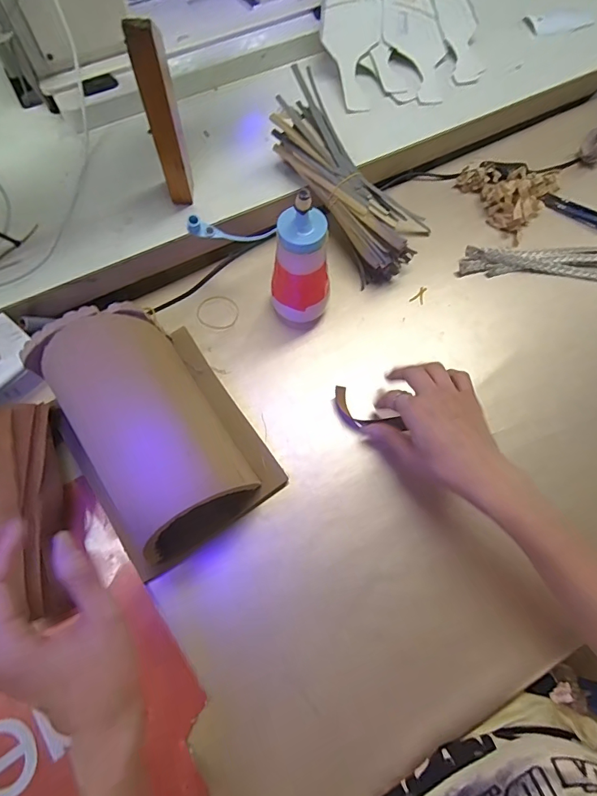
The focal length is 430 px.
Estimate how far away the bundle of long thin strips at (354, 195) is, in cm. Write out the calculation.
Edge pixels: (276, 96), (403, 265)
Actual size ≈ 24.5 cm
Apparent size = √((403 − 276)² + (265 − 96)²) = 211 px
Distance from the camera = focal length × actual size / apparent size = 430 × 24.5 / 211 = 49.9 cm
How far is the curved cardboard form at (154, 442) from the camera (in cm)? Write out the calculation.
Edge pixels: (68, 312), (219, 534)
Actual size ≈ 24.5 cm
Apparent size = √((219 − 68)² + (534 − 312)²) = 268 px
Distance from the camera = focal length × actual size / apparent size = 430 × 24.5 / 268 = 39.3 cm
